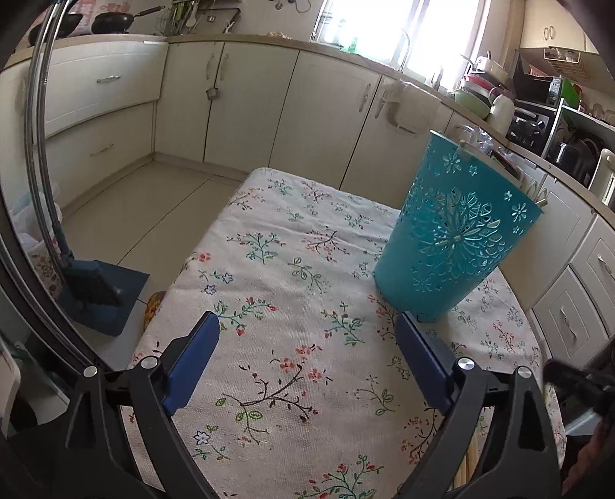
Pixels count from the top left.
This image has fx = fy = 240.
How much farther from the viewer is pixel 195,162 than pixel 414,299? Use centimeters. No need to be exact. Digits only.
94
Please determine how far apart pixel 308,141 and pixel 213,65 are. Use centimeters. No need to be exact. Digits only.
62
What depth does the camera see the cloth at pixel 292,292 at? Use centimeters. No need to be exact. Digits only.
20
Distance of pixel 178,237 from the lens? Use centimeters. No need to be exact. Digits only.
79
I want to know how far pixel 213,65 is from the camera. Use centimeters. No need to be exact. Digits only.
80
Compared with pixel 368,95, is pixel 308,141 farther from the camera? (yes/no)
Yes
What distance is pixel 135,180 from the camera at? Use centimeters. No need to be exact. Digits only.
97
